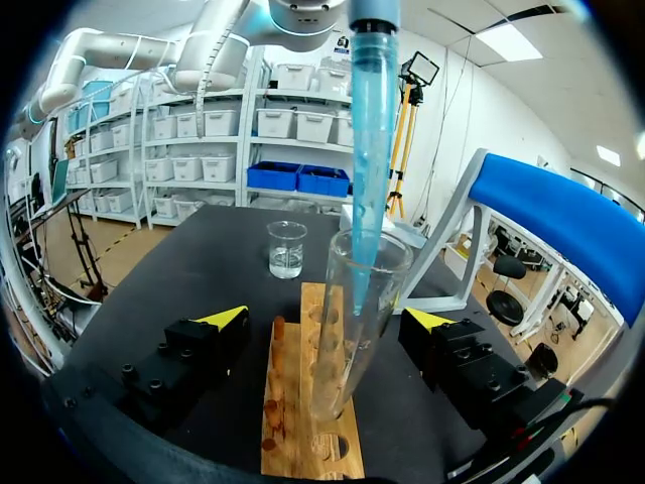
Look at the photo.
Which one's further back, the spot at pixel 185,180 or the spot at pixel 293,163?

The spot at pixel 293,163

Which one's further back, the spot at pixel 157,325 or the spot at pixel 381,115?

The spot at pixel 157,325

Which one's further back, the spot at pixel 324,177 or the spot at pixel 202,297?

The spot at pixel 324,177

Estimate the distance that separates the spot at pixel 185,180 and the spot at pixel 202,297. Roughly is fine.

6 ft

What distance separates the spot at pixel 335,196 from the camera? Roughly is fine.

6 ft

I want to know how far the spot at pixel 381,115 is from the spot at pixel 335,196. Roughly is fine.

6 ft

